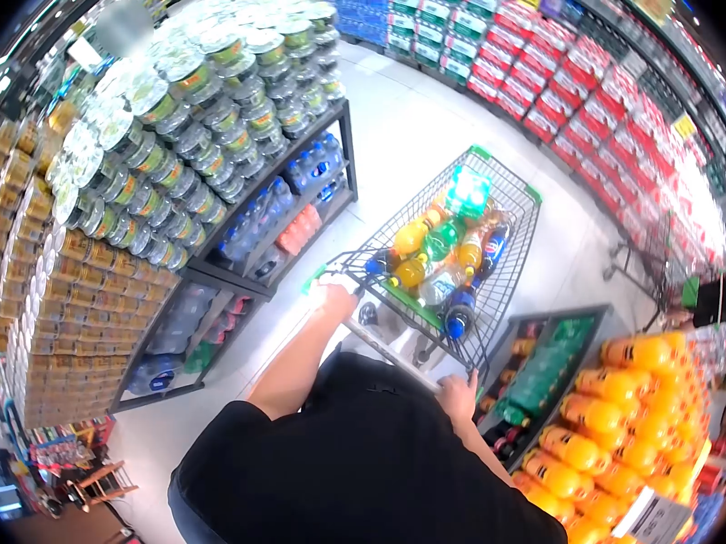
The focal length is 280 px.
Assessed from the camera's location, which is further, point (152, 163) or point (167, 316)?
point (167, 316)

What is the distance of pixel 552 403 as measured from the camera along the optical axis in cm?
74.5

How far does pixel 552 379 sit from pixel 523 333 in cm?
53.6

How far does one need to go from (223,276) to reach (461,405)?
100.2cm

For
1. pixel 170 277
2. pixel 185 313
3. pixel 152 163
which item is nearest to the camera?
pixel 152 163

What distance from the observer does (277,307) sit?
161.2cm

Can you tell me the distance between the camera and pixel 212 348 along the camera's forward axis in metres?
1.441

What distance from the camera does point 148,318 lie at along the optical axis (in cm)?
71.0

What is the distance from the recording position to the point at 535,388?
88.2 cm

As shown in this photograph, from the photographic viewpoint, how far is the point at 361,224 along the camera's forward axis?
5.579 feet

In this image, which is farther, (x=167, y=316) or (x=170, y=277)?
(x=167, y=316)

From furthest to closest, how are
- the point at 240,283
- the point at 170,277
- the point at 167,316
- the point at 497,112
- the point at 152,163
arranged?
the point at 497,112 > the point at 240,283 > the point at 167,316 > the point at 170,277 > the point at 152,163

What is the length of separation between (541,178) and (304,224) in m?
1.778

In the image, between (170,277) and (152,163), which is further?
(170,277)

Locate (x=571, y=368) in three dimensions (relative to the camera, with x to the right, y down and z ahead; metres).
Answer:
(0.775, 0.348, 0.772)

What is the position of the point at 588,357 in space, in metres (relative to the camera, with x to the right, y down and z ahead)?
(0.793, 0.289, 0.705)

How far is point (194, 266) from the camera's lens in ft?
2.679

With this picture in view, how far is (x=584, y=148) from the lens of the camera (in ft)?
4.611

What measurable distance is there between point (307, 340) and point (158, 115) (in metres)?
0.549

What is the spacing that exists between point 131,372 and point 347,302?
2.944ft

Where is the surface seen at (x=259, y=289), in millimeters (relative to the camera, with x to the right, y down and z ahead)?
(-564, 94, 1443)

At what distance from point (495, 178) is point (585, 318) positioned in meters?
0.700

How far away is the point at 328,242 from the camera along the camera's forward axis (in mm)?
1669
